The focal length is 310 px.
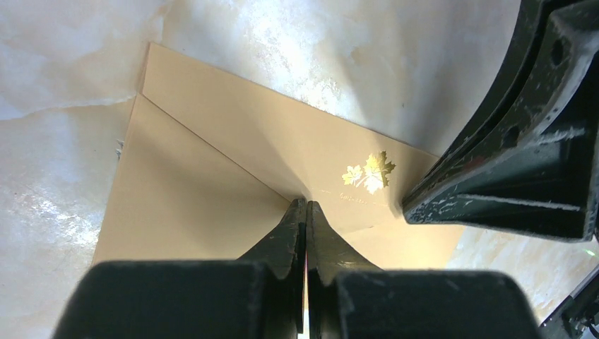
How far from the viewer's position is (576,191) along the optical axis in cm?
12.4

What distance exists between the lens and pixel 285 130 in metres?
0.14

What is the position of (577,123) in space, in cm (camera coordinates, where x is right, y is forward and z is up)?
(9.2, 10.2, 1.6)

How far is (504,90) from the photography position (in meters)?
0.12

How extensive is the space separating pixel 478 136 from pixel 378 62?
0.188ft

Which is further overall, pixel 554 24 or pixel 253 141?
pixel 253 141

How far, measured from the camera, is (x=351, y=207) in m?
0.17

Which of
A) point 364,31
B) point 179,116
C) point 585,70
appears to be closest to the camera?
point 585,70

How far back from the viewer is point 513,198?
5.39 inches

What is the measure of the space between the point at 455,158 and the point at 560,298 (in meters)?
0.35

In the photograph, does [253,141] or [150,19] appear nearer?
[150,19]

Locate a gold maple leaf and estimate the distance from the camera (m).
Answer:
(369,172), 0.164 m

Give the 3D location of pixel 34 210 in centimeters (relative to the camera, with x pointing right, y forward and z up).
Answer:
(-9.5, 10.7, -1.5)

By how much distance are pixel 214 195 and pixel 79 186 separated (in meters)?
0.05

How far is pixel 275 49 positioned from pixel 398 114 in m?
0.07

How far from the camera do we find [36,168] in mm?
102

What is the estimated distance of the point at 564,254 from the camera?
0.32 m

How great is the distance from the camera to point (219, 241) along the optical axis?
0.459 ft
